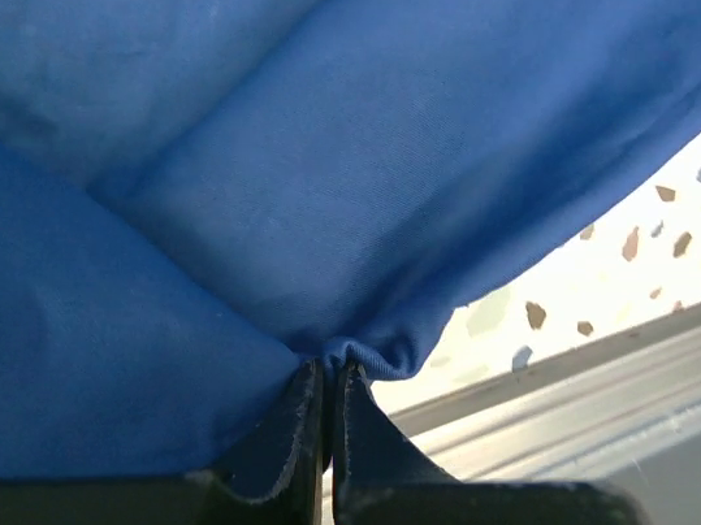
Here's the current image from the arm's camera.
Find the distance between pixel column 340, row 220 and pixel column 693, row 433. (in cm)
Close to 32.7 centimetres.

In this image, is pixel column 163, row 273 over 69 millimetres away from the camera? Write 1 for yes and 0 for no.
1

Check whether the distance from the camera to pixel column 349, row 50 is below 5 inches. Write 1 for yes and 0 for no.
0

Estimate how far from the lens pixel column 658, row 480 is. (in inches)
Around 13.7 inches.

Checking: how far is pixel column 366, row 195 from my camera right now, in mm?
The depth is 183 millimetres.

